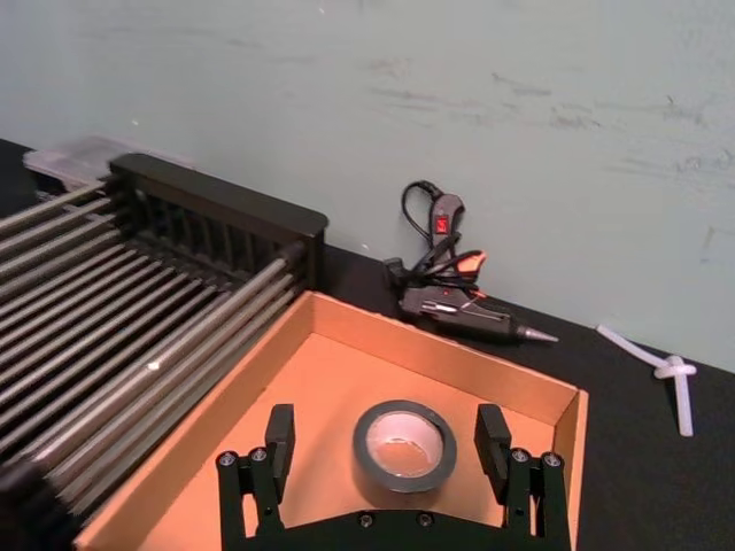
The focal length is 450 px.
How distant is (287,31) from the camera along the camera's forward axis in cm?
36.1

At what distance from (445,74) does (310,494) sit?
0.290 m

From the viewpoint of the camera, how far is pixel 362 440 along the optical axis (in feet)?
0.832

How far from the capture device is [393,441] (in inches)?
11.13

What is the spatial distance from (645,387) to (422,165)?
9.41 inches

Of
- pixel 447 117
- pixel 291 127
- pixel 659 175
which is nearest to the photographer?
pixel 659 175

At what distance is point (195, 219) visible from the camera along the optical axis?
0.386 m

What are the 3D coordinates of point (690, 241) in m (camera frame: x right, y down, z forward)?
(0.219, -0.028, 0.307)

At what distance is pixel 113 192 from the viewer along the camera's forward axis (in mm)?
389

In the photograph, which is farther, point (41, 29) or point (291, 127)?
point (41, 29)

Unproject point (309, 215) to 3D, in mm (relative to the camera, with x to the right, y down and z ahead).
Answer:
(-45, -49, 331)

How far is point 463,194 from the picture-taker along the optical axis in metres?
0.363

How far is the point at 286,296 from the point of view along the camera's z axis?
0.320m

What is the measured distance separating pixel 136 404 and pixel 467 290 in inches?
9.45

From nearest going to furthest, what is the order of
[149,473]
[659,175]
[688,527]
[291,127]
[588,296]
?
[149,473], [688,527], [659,175], [588,296], [291,127]

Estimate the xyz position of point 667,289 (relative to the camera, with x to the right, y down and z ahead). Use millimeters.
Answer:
(220, 6, 331)

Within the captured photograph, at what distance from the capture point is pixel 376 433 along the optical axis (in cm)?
26.8

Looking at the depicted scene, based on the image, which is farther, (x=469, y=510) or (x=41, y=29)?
(x=41, y=29)

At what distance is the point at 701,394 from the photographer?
330 millimetres

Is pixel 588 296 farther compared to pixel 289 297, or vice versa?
pixel 588 296

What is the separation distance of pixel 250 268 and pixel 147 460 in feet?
0.544

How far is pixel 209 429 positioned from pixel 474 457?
0.161 metres

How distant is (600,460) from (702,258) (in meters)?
0.156
